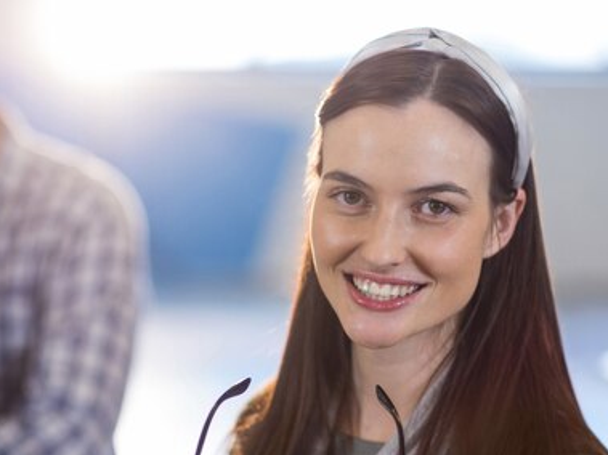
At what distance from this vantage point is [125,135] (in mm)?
9385

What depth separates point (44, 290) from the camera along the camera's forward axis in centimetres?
221

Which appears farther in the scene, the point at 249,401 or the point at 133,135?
the point at 133,135

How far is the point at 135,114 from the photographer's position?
9364 millimetres

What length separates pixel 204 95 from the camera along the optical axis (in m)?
9.50

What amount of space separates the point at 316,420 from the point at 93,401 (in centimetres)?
100

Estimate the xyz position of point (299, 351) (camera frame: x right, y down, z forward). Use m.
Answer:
(0.00, 0.10, 1.16)

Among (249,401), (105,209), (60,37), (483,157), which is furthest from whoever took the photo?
(60,37)

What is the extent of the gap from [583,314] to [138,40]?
3.40 meters

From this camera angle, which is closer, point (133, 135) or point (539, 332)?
point (539, 332)

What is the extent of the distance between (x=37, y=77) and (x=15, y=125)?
7.01 m

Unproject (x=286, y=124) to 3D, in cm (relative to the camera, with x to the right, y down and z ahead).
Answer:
(-12, -70, 953)

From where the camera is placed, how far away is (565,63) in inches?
372

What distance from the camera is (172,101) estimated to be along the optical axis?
9.42 m

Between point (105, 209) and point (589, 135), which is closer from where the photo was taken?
point (105, 209)

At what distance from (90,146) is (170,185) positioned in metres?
0.59

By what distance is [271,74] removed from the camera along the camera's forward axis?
31.1 ft

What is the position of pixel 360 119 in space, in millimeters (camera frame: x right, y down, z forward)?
(40, -77, 1002)

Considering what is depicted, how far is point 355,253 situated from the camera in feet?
3.32

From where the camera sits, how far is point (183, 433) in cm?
538

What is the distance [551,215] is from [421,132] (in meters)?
8.69

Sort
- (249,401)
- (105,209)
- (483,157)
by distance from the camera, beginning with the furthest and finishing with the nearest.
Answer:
(105,209) > (249,401) > (483,157)
